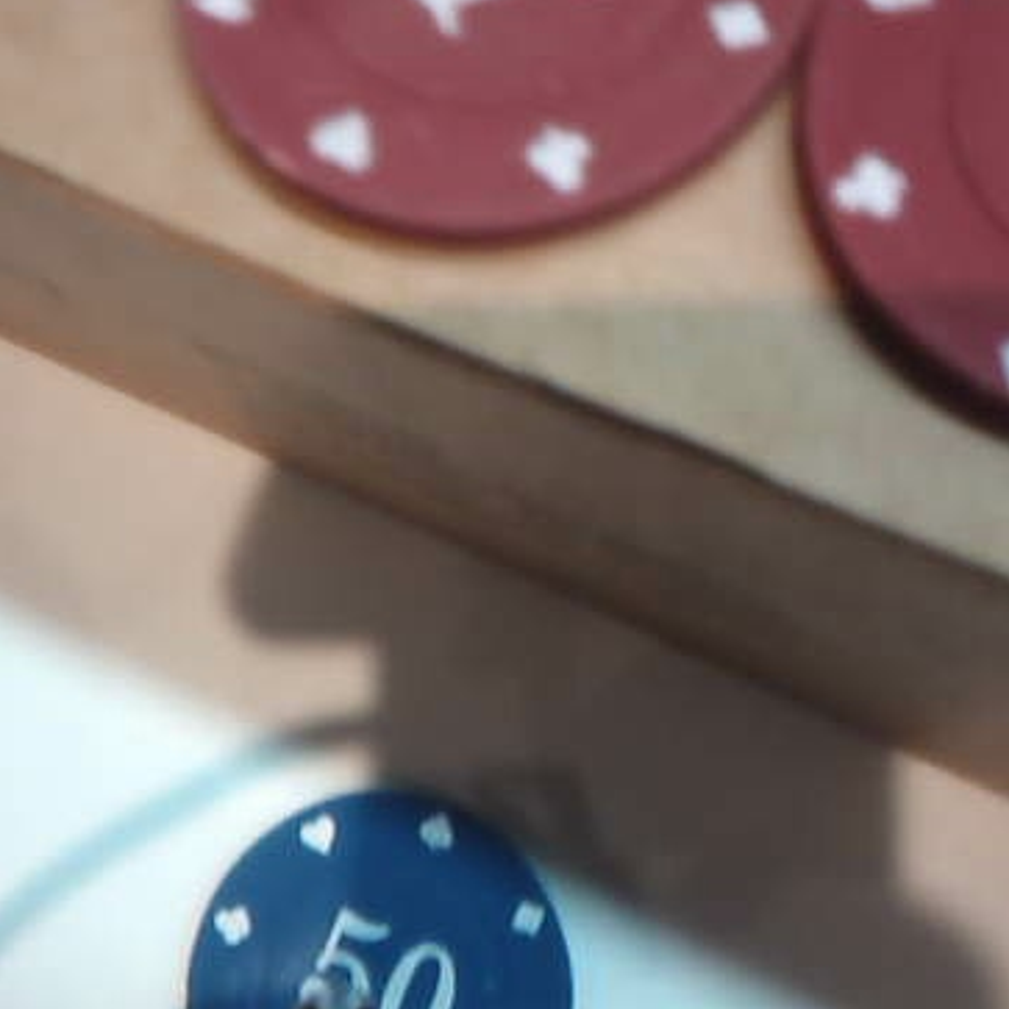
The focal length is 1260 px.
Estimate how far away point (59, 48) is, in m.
0.080
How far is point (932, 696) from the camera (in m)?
0.100
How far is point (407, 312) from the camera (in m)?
0.074
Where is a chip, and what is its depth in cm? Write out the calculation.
Position in the image: (471, 48)
Opposite edges: (190, 47), (793, 47)
Size in the image = 793 - 190 = 603 px
Physical size ≈ 3.5 cm
Distance from the camera = focal length * physical size / size in the image = 1260 * 3.5 / 603 = 7.3 cm
